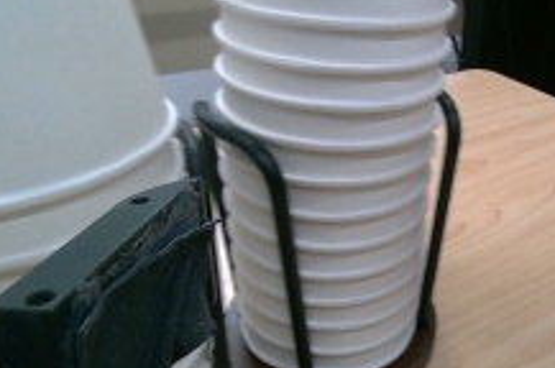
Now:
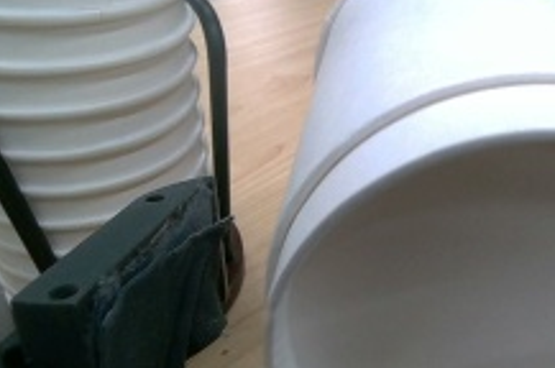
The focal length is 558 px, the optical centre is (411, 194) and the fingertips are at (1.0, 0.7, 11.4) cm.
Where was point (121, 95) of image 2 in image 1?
[385, 172]
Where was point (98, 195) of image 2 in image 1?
[348, 253]
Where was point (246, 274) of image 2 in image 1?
[438, 340]
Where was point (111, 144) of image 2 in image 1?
[368, 211]
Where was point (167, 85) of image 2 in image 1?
[417, 166]
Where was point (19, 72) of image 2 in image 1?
[319, 148]
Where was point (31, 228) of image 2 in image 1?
[293, 277]
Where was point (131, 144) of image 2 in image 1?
[383, 212]
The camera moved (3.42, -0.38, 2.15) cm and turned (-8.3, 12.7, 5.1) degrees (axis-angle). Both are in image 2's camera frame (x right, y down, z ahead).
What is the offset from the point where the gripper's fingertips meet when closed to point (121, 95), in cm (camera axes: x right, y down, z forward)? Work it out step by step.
Match in image 1: (385, 172)
Lens distortion: small
Without the rotation = (385, 172) rotated by (8.3, -12.7, -5.1) degrees = (250, 96)
Parallax in x = 250 - 121 = 129 px
Pixels from centre = 250 - 411 = -161 px
Depth = (focal length · move right - pixels from centre · move ahead) / parallax = (558 · 3.42 - (-161) · 2.15) / 129 = (1908.36 - (-346.15)) / 129 = 2254.51 / 129 = 17.5 cm
Right of the camera = (x - centre x) · depth / focal length = (121 - 411) · 17.5 / 558 = -9.1 cm
Down from the camera = (y - centre y) · depth / focal length = (95 - 194) · 17.5 / 558 = -3.1 cm
From the fingertips = (right, down, depth) - fingertips = (-9.1, -3.1, 17.5) - (1.0, 0.7, 11.4) = (-10.1, -3.8, 6.1) cm
Between the fingers? no
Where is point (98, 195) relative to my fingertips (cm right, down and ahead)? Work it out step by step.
Match in image 1: (348, 253)
Lens distortion: small
Without the rotation = (348, 253) rotated by (8.3, -12.7, -5.1) degrees = (220, 184)
Parallax in x = 220 - 98 = 122 px
Pixels from centre = 220 - 411 = -191 px
Depth = (focal length · move right - pixels from centre · move ahead) / parallax = (558 · 3.42 - (-191) · 2.15) / 122 = (1908.36 - (-410.65)) / 122 = 2319.01 / 122 = 19.0 cm
Right of the camera = (x - centre x) · depth / focal length = (98 - 411) · 19.0 / 558 = -10.7 cm
Down from the camera = (y - centre y) · depth / focal length = (195 - 194) · 19.0 / 558 = 0.0 cm
From the fingertips = (right, down, depth) - fingertips = (-10.7, 0.0, 19.0) - (1.0, 0.7, 11.4) = (-11.7, -0.7, 7.6) cm
Between the fingers? no
